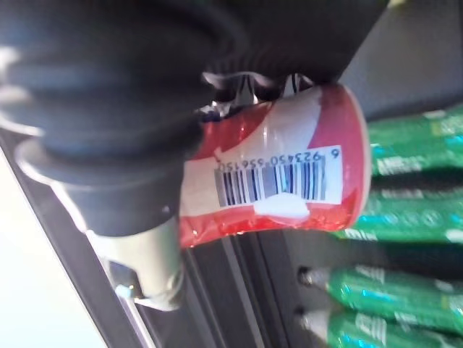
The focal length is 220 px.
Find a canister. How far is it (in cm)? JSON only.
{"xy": [289, 174], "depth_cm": 9.1}
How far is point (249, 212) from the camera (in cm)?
9.7
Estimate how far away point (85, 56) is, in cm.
3.8
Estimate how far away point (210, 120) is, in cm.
9.8
